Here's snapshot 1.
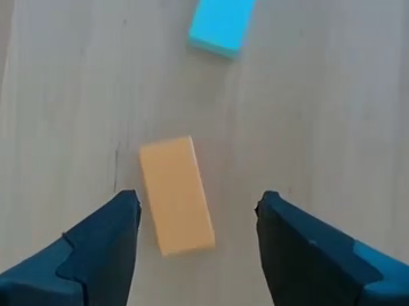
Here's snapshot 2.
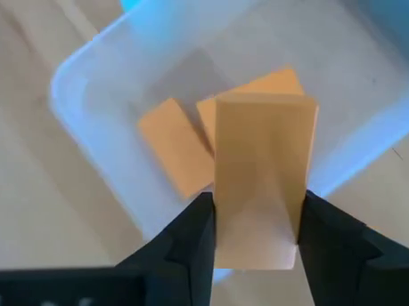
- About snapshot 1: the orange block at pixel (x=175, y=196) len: 6.3 cm.
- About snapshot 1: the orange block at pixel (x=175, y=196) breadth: 3.2 cm.
